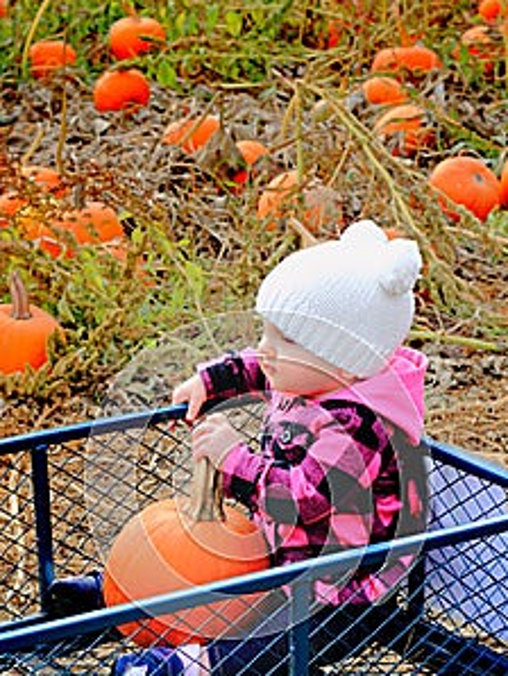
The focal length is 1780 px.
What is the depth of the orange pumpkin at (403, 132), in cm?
610.7
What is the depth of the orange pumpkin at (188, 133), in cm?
609.4
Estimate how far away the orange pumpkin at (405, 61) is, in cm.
686.3
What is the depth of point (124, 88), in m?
6.746
